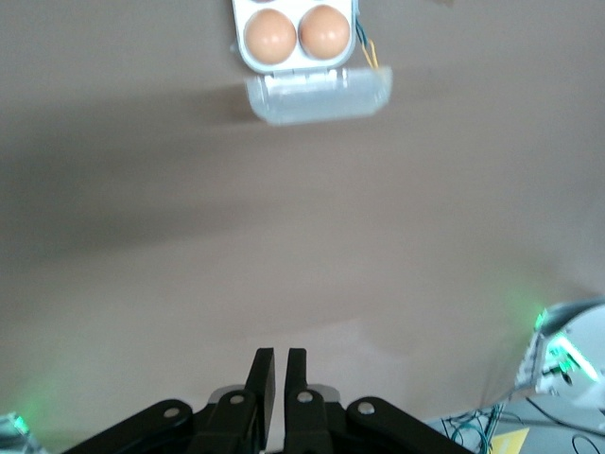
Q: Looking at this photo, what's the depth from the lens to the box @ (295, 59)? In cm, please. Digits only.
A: 31
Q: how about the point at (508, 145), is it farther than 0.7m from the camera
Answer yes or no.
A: No
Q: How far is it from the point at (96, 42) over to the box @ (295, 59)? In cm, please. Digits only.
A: 17
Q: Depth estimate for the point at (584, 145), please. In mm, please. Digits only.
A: 465
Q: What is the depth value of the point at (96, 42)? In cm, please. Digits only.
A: 31
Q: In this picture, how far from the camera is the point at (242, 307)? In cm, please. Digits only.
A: 49
